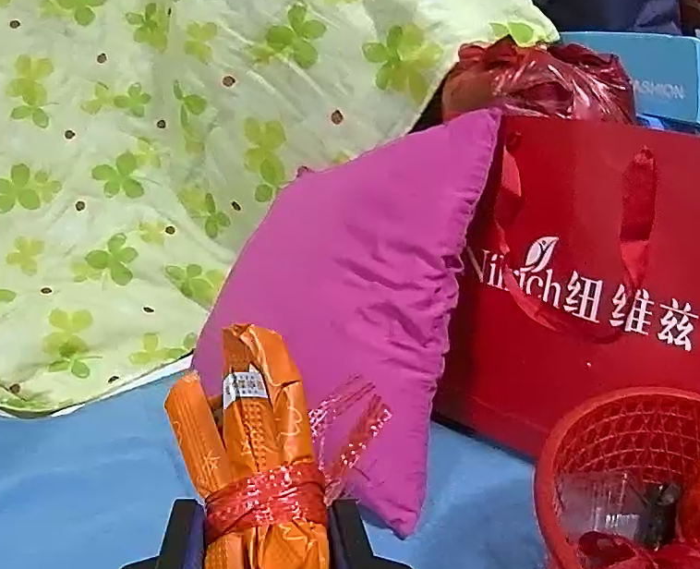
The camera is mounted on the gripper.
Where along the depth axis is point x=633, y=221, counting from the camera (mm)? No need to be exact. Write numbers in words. Four hundred sixteen millimetres
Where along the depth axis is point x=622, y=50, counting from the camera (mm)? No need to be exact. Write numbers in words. Six hundred forty-one millimetres
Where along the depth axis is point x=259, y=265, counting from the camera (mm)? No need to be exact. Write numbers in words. Six hundred twenty-four millimetres
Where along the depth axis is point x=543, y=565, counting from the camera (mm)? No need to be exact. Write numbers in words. Four hundred fourteen millimetres
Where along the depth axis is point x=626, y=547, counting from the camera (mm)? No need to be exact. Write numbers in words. Two hundred ninety-five millimetres
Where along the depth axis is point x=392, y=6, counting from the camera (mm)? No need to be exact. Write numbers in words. Six hundred ninety-seven millimetres
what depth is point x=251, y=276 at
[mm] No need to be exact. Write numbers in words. Six hundred twenty-four millimetres
